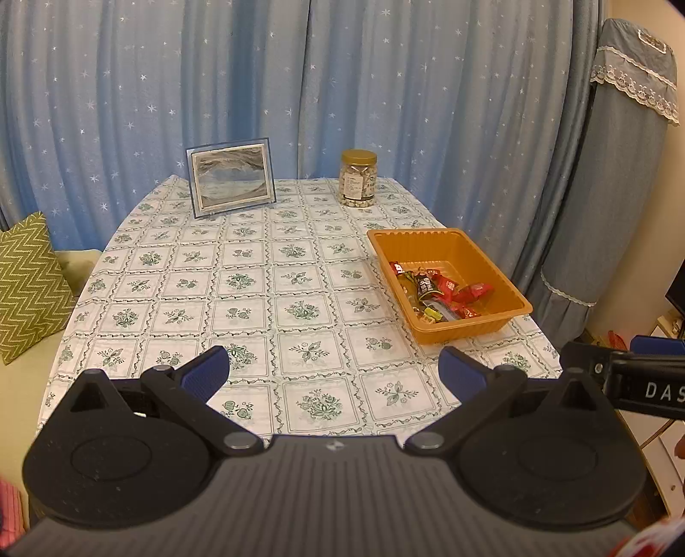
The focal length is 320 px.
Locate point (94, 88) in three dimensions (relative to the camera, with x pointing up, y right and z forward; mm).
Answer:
(591, -774, 685)

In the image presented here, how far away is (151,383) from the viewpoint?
0.259 feet

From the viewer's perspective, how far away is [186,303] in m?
0.50

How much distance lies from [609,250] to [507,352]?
3.739ft

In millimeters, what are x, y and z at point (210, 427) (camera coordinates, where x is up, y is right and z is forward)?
(-36, -28, 63)

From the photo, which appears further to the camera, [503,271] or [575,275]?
[503,271]

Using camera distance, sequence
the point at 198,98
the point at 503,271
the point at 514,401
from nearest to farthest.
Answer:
the point at 514,401, the point at 198,98, the point at 503,271

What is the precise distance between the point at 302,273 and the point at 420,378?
11.56 inches

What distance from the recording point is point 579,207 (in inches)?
42.24

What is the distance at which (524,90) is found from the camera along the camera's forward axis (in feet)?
3.44

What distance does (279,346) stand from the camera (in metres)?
0.45

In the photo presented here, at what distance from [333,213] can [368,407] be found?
0.54m

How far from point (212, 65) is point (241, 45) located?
0.11 m

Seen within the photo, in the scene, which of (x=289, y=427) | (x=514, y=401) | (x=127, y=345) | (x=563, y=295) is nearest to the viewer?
(x=514, y=401)

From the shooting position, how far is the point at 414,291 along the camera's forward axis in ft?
1.85

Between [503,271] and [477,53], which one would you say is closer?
[477,53]

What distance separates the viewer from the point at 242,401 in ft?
1.20

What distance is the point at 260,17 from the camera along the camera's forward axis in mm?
718

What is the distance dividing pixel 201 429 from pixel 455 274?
2.059 feet

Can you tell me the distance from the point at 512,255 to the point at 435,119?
811 millimetres

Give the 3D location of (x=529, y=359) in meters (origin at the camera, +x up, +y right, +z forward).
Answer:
(-0.142, 0.316, 0.433)

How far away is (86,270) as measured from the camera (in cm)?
87.1

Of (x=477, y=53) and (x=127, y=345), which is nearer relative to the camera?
(x=127, y=345)
